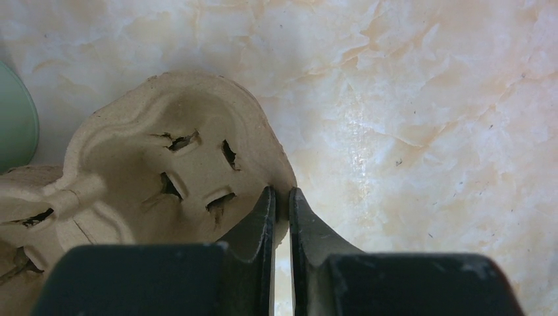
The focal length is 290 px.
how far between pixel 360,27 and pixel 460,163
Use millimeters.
149

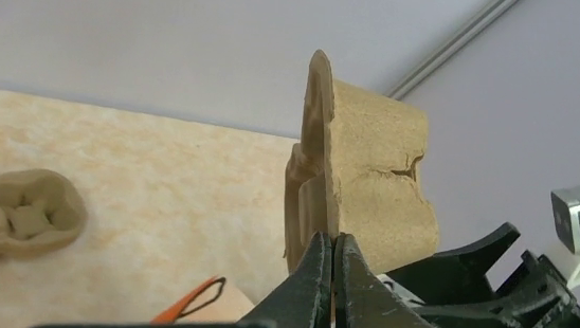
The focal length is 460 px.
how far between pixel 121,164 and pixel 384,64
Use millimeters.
556

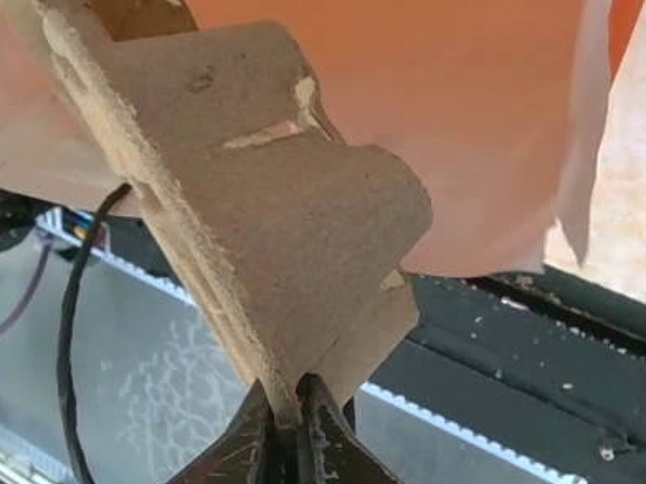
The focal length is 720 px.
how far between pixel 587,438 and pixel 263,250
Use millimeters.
412

